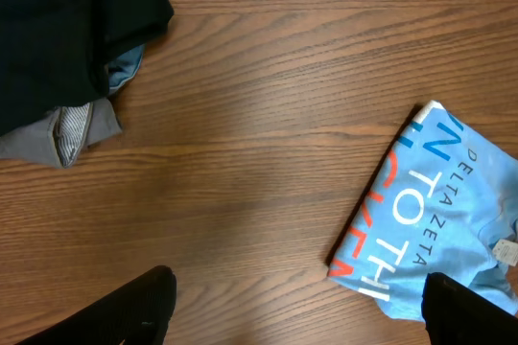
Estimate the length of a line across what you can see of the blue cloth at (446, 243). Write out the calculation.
True size ~ 22.3 cm
Edge pixels: (407, 318), (497, 148)
Apparent size = sqrt((497 - 407)**2 + (318 - 148)**2) = 192 px
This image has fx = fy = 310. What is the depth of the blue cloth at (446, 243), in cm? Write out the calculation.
Depth = focal length * true size / apparent size = 310 * 22.3 / 192 = 36.0 cm
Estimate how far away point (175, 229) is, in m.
0.33
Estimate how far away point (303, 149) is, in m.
0.34
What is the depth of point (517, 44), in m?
0.37
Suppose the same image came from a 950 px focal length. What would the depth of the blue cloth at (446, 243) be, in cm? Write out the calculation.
Depth = focal length * true size / apparent size = 950 * 22.3 / 192 = 110.3 cm
